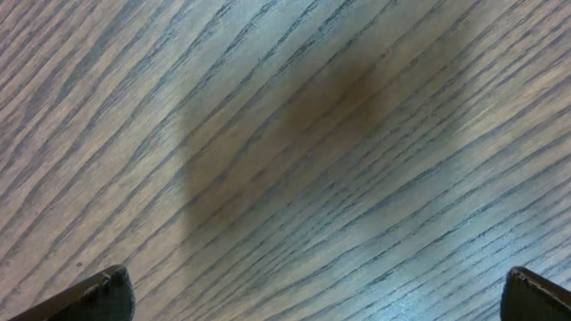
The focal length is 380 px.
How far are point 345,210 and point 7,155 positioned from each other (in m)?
0.141

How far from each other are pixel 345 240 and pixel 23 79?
14.3 cm

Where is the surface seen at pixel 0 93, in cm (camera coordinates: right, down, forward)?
(-11.2, -2.7, 15.9)

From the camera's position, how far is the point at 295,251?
0.164 meters

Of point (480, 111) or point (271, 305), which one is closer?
point (480, 111)

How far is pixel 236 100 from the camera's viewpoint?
0.485ft

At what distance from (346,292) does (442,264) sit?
0.043 m

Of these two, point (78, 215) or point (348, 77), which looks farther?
point (78, 215)

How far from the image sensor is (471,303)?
0.162 meters

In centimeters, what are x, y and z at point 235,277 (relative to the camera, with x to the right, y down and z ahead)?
(-2.1, 5.1, 17.1)

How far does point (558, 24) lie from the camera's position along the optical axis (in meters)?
0.125

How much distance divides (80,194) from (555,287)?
16.9 centimetres

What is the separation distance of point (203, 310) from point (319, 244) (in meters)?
0.063

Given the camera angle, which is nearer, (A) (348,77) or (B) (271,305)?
(A) (348,77)

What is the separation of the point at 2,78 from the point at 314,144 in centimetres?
12.5

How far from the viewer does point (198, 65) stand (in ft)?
0.478

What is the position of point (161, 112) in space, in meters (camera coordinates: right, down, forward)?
(-0.048, -0.019, 0.153)

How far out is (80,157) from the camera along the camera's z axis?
0.163 metres

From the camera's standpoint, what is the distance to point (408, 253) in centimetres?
15.8

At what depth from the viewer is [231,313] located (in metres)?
0.176

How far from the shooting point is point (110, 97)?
154 mm
